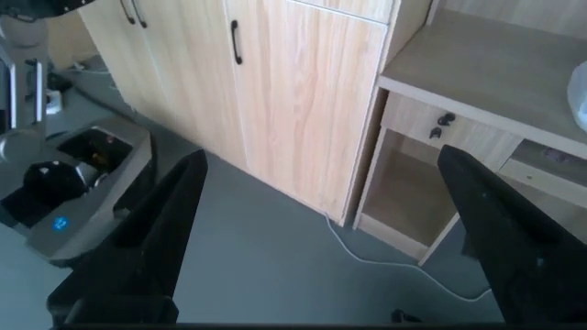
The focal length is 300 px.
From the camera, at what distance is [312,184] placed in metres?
1.10

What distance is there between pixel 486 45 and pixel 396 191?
0.57 meters

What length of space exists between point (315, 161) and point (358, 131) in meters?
0.22

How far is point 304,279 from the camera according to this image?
1074 millimetres

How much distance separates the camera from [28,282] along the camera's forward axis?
3.402 feet

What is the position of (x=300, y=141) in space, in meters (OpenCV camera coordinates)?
(0.032, -0.092, 0.986)

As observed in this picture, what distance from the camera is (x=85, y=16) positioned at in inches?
47.50

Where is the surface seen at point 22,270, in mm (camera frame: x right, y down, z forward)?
(-931, 351, 1061)

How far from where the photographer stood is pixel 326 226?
3.925 ft

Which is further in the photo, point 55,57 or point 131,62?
point 55,57

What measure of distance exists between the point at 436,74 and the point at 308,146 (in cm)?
42.0

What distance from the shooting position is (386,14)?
24.10 inches

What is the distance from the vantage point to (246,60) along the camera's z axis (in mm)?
890

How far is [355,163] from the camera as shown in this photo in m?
0.92

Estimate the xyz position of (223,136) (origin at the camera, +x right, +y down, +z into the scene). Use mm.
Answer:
(-270, -136, 1221)

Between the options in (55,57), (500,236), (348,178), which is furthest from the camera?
(55,57)

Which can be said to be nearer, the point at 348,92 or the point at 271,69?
the point at 348,92

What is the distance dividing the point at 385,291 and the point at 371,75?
2.433ft

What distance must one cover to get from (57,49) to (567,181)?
2.27 m

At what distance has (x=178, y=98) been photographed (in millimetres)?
1232

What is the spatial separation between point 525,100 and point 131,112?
1609 mm

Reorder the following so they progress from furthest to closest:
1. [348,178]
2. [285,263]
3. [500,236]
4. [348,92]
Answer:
[285,263] > [348,178] > [348,92] > [500,236]
